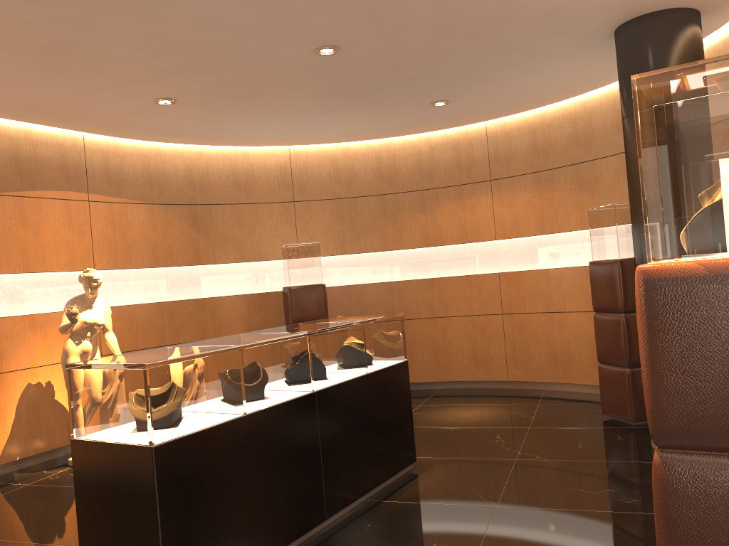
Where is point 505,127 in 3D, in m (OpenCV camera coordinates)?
(1.71, -1.77, 7.68)

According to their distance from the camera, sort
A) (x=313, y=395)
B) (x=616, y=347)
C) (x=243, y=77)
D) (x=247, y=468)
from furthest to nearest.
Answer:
1. (x=616, y=347)
2. (x=243, y=77)
3. (x=313, y=395)
4. (x=247, y=468)

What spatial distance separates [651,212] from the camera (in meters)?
1.66

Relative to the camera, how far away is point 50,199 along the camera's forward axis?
20.9ft

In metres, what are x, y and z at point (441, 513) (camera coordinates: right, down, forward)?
(0.48, 1.52, 3.99)

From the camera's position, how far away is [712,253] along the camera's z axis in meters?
1.59

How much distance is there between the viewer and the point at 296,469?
145 inches

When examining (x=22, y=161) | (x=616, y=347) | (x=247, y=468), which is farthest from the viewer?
(x=22, y=161)

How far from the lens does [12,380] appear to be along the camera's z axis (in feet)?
19.4

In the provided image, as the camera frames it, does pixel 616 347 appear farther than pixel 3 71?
Yes

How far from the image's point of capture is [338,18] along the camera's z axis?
170 inches

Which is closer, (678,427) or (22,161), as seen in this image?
(678,427)

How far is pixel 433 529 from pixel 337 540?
0.58 m

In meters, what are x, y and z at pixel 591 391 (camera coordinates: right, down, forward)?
(2.58, 1.34, 7.16)

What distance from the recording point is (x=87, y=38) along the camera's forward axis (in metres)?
4.29

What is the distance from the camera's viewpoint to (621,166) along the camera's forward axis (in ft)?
21.7

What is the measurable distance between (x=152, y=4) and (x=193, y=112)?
7.99 feet

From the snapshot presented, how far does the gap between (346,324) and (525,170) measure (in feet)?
13.7

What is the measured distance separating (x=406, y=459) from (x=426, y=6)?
10.7 feet

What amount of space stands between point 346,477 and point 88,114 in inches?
168

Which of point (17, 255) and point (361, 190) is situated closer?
point (17, 255)

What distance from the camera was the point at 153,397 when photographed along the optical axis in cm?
286

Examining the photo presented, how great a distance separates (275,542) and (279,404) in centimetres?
75
